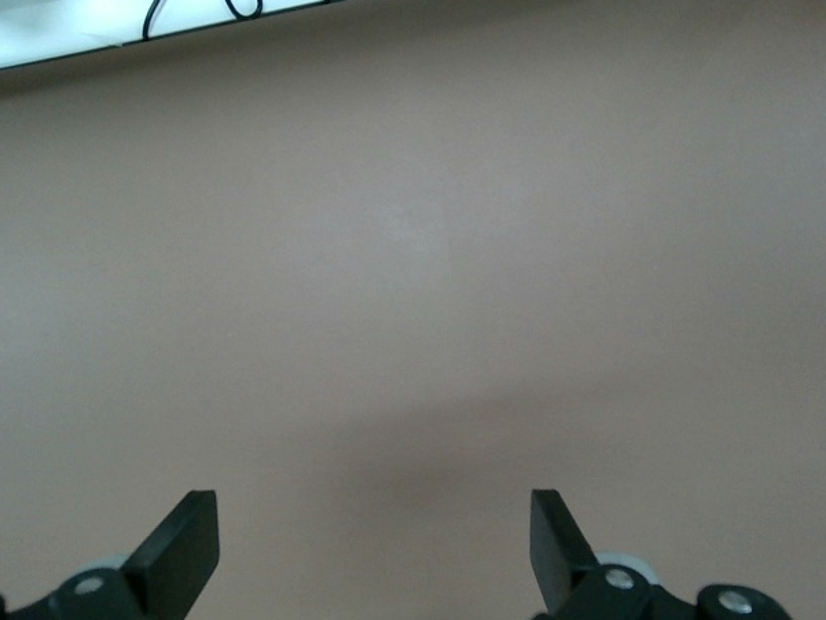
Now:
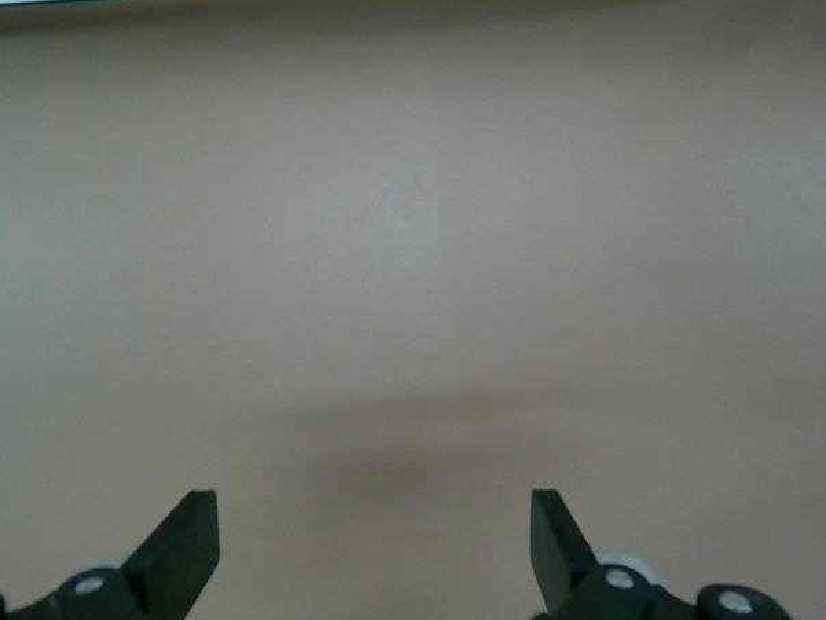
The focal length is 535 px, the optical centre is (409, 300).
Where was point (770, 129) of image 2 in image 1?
[768, 100]
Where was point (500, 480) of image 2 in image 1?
[531, 477]
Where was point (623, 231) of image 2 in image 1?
[629, 217]
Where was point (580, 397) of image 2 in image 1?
[603, 387]
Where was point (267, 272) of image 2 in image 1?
[282, 293]
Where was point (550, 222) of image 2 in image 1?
[554, 215]
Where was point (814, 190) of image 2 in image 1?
[821, 155]
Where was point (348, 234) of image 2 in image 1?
[356, 248]
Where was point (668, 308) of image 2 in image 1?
[683, 289]
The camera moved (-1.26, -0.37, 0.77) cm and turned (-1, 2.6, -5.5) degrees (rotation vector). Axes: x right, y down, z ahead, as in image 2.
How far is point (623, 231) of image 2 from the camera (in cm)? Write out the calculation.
Match in image 1: (629, 217)
Lens distortion: small
Without the rotation = (629, 217) rotated by (1, -2.6, 5.5) degrees = (609, 229)
Shift in x = 609 − 623 = -14 px
Pixels from centre = 609 − 409 = 200 px
Depth = (focal length × move right − pixels from centre × move ahead) / shift = (535 × (-1.26) − 200 × 0.77) / (-14) = (-674.1 − 154) / (-14) = -828.1 / (-14) = 59.1 cm
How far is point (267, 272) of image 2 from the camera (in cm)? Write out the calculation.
Match in image 1: (282, 293)
Lens distortion: small
Without the rotation = (282, 293) rotated by (1, -2.6, 5.5) degrees = (258, 270)
Shift in x = 258 − 267 = -9 px, too small to triangulate
Estimated depth ≈ 59.7 cm
